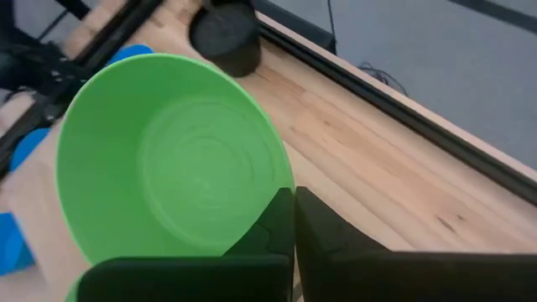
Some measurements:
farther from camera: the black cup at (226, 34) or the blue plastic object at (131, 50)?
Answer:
blue plastic object
